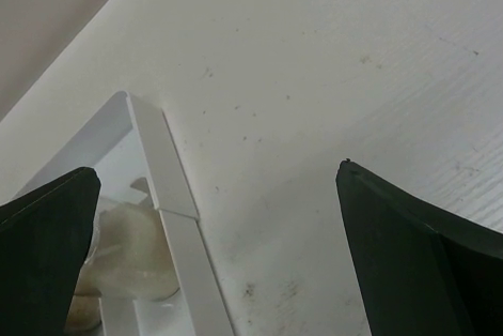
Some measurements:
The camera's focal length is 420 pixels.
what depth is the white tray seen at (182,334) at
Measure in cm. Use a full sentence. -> The white tray seen at (182,334) lies at roughly 28.8 cm from the camera.
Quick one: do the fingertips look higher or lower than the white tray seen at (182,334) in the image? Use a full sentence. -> The fingertips are higher in the image.
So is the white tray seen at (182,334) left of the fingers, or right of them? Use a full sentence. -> With the gripper as reference, the white tray seen at (182,334) sits to the left.
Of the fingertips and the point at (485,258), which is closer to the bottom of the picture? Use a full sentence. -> The point at (485,258) is closer to the bottom edge than the fingertips.
